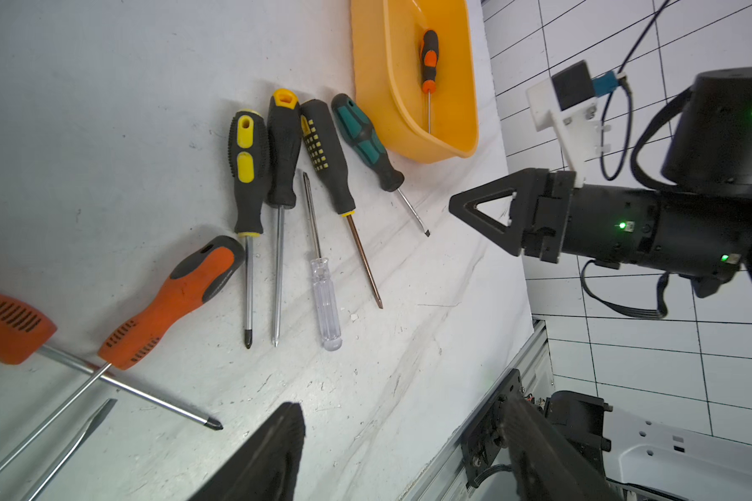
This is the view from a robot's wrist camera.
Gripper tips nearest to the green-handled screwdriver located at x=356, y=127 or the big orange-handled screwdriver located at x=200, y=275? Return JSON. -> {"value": "big orange-handled screwdriver"}
